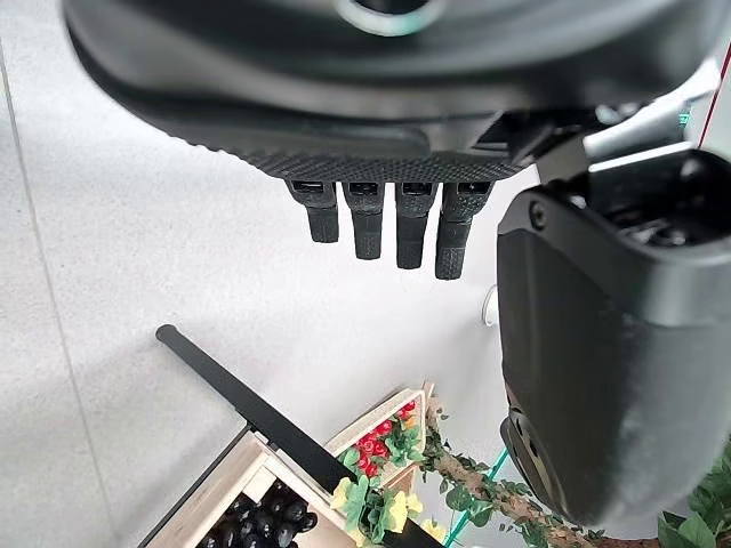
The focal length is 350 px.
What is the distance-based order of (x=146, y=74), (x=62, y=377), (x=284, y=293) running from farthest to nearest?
(x=284, y=293) > (x=62, y=377) > (x=146, y=74)

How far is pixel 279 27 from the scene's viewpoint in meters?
0.046

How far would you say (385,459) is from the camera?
1.098 metres

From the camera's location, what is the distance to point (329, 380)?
3.161 feet

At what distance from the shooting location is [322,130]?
0.060 m

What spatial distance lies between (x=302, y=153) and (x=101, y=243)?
22.73 inches

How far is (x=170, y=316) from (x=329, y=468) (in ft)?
1.371

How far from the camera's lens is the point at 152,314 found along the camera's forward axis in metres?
0.571

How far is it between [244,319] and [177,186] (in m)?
0.277

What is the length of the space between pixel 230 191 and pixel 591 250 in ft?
2.175

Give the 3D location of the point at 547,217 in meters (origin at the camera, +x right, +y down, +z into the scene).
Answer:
(0.029, -0.012, 0.063)

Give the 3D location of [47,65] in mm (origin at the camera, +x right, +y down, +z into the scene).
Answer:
(-406, -264, 409)

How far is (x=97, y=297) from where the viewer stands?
509 mm

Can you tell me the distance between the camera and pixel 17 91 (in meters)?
0.395

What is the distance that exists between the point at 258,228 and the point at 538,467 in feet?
2.226

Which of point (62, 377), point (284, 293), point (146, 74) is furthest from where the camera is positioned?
point (284, 293)

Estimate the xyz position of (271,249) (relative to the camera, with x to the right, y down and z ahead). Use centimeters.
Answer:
(-23.4, -7.6, 71.6)

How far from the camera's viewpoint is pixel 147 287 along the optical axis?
55.6cm

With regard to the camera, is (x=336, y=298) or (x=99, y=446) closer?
(x=99, y=446)

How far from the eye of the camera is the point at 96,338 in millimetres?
520

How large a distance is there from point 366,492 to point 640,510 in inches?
11.80

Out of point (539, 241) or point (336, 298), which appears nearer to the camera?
point (539, 241)

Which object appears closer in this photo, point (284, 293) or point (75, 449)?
point (75, 449)
